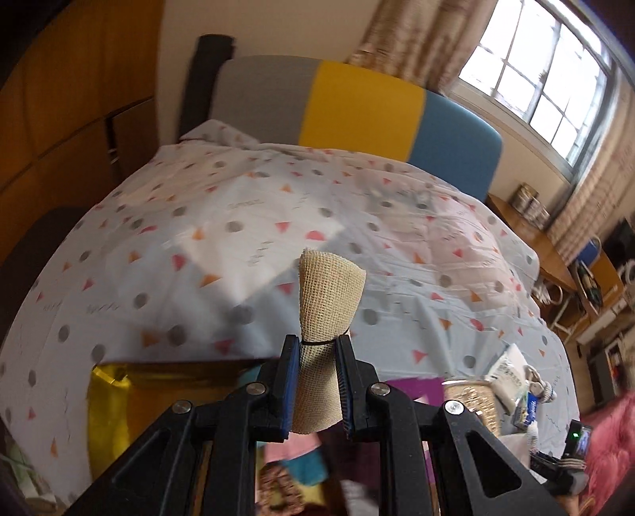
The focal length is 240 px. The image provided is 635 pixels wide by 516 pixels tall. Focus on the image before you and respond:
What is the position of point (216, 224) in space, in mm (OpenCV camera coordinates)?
(-183, -98, 415)

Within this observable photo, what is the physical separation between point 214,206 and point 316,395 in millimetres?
418

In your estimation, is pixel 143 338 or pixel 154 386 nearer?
pixel 154 386

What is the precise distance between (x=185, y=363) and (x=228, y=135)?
78.2cm

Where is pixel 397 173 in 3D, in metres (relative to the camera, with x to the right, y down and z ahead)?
(0.265, -0.334, 0.702)

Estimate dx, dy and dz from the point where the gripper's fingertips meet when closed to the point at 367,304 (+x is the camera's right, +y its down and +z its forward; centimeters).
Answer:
(8.7, 1.1, 26.7)

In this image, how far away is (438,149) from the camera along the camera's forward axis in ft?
2.27

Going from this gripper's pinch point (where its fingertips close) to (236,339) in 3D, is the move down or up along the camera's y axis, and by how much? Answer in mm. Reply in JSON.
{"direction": "down", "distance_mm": 48}

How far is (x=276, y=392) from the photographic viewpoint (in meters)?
0.07

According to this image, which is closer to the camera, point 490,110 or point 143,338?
point 143,338

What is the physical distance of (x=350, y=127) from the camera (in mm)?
700

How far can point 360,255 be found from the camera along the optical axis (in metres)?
0.48

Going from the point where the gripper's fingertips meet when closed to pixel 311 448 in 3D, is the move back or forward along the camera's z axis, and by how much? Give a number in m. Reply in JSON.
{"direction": "forward", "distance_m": 0.080}

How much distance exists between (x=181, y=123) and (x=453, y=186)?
3.675ft

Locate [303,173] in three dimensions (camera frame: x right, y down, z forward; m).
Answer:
(-0.034, -0.280, 0.615)

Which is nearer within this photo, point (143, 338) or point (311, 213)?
point (143, 338)

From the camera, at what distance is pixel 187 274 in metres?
0.35

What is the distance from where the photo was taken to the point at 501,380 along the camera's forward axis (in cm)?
32.3

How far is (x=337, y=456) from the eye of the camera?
0.681 feet

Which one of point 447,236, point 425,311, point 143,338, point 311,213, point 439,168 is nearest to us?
point 143,338

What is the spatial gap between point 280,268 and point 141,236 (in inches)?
10.94

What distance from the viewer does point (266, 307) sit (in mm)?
350

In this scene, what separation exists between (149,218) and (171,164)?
1.017 feet

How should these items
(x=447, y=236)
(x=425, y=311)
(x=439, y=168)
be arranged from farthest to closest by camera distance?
(x=439, y=168) → (x=447, y=236) → (x=425, y=311)

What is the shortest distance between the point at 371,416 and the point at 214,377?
10.08 inches

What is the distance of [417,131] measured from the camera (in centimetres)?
67.3

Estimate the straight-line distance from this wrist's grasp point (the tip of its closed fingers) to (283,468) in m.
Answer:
0.19
